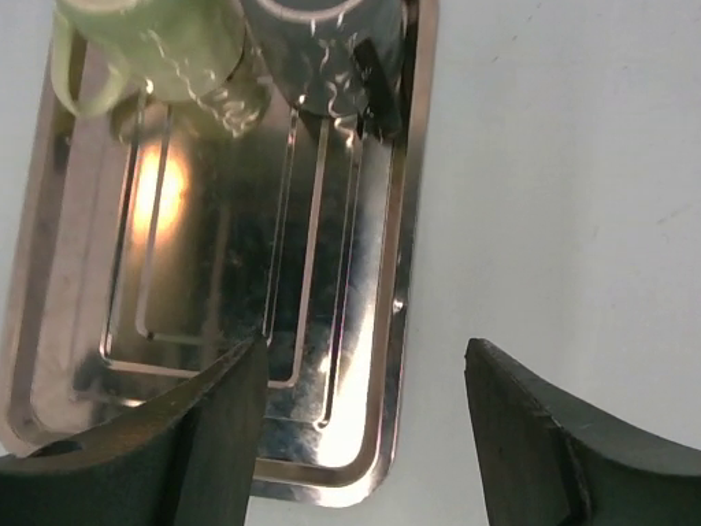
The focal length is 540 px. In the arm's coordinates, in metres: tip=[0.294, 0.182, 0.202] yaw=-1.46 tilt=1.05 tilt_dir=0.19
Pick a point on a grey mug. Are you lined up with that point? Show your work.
Grey mug: at (315, 21)
Spot straight below the gripper: (406, 363)
Gap right in the image ≈ -0.036 m
Gap up in the image ≈ 0.163 m
Image right, in the arm's axes = (cos(yaw), sin(yaw)) = (cos(-1.46), sin(-1.46)) = (0.111, -0.994)
Image up, in the arm's axes = (-sin(yaw), cos(yaw)) = (0.994, 0.111)
Move = gap right · image right + gap up · image up = -0.036 · (0.111, -0.994) + 0.163 · (0.994, 0.111) = (0.158, 0.054) m
New position = tip + move = (0.294, 0.182) + (0.158, 0.054) = (0.452, 0.236) m
Distance to move = √(0.158² + 0.054²) = 0.167 m
Lined up (within 0.02 m)? 0.167 ≥ 0.02, so no
